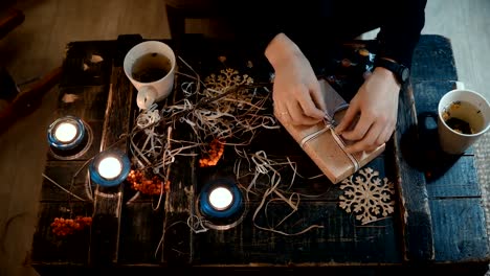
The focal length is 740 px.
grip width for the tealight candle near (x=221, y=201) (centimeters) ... 8
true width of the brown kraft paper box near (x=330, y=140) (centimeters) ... 13
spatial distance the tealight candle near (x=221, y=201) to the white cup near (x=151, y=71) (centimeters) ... 27
